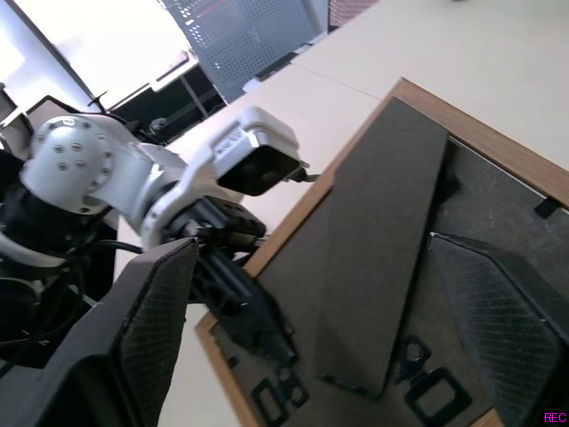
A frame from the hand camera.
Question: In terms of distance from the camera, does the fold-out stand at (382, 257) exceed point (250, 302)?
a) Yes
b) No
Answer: b) No

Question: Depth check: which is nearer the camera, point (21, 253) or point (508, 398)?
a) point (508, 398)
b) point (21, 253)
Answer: a) point (508, 398)

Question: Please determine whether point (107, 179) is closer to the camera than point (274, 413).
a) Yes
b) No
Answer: b) No

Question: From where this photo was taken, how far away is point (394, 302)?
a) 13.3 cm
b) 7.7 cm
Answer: a) 13.3 cm

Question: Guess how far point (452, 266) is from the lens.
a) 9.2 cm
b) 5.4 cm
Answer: a) 9.2 cm

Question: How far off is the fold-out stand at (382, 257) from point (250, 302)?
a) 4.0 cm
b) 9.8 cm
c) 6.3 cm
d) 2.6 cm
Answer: c) 6.3 cm

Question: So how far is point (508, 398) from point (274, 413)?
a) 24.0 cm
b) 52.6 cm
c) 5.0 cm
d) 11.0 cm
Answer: d) 11.0 cm

